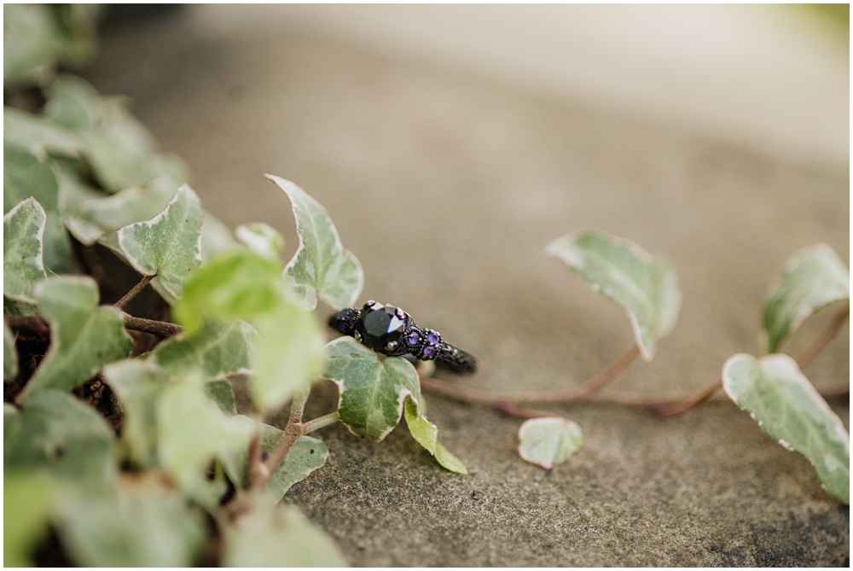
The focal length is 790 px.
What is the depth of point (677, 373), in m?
0.159
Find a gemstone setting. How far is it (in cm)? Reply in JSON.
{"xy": [381, 326], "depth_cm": 11.2}
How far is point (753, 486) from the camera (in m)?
0.135
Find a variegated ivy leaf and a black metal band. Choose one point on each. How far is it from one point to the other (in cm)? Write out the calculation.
Variegated ivy leaf: pixel (319, 254), depth ~ 11.7 cm
Black metal band: pixel (400, 335), depth ~ 11.3 cm
Gap across the image ~ 1.7 cm
Depth gap = 11.7 - 11.3 = 0.4 cm
Total distance = sqrt(gap across the image**2 + depth gap**2) = sqrt(1.7**2 + 0.4**2) = 1.7 cm
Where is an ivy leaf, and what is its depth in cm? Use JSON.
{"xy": [267, 316], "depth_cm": 8.8}
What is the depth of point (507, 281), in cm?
17.2
